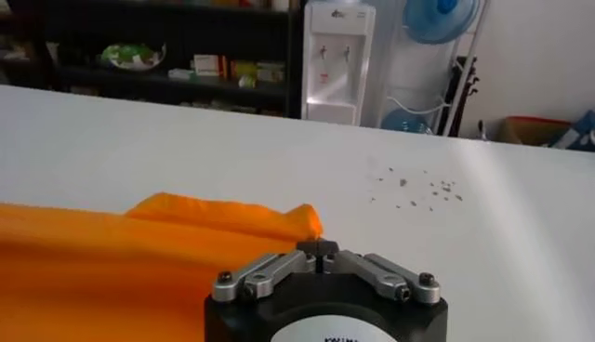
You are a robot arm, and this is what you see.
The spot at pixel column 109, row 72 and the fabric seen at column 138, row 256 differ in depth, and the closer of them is the fabric seen at column 138, row 256.
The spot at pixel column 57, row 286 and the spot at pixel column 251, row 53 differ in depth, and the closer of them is the spot at pixel column 57, row 286.
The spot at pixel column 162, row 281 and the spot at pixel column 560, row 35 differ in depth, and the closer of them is the spot at pixel column 162, row 281.
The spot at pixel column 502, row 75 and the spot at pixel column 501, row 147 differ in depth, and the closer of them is the spot at pixel column 501, row 147.
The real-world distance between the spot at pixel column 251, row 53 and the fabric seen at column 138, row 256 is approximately 169 cm.
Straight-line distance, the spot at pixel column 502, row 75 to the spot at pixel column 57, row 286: 199 cm.
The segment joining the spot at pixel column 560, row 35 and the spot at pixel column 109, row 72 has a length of 238 cm.
